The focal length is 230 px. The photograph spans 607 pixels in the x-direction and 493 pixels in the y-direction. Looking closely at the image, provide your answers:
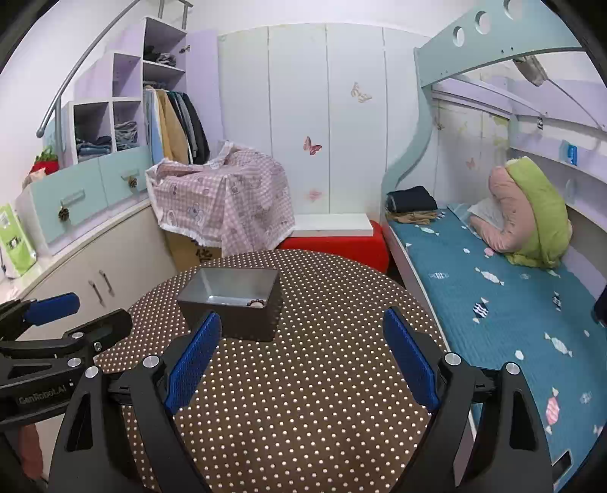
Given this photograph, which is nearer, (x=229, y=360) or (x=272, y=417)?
(x=272, y=417)

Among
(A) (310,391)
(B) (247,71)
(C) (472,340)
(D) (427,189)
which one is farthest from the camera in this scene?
(D) (427,189)

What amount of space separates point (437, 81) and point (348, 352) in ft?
5.02

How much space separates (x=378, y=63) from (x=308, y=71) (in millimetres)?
498

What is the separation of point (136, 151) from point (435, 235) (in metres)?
1.76

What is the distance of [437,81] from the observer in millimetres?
938

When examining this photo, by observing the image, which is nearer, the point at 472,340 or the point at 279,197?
the point at 472,340

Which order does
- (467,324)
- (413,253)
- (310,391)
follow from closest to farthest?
1. (310,391)
2. (467,324)
3. (413,253)

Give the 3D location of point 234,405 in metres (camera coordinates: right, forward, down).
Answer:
(-0.078, 0.235, 0.185)

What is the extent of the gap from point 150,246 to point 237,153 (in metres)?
0.83

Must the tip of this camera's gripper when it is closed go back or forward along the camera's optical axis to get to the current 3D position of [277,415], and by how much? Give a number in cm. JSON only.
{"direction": "forward", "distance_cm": 9.6}

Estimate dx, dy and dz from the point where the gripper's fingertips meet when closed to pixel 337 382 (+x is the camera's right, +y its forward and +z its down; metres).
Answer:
(0.047, 0.131, 0.126)

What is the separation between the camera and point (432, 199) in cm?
133.0

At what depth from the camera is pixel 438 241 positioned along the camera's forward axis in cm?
116.8

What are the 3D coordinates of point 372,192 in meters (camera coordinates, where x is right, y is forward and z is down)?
(0.541, 1.640, -0.444)

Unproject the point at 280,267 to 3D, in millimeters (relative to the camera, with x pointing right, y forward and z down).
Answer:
(-39, 512, 32)

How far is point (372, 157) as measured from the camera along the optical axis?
1.51m

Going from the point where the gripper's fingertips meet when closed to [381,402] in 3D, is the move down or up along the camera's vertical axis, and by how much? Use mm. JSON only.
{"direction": "down", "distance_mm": 141}

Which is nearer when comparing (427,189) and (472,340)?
(472,340)

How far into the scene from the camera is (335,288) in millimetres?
434

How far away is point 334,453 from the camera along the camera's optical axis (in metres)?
0.18

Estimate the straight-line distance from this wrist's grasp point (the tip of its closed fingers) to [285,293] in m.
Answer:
0.30

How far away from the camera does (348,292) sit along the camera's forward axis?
1.375 ft

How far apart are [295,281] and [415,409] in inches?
12.61

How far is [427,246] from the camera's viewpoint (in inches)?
44.42

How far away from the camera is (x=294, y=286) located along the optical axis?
448 millimetres

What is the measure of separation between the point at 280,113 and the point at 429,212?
1.22 m
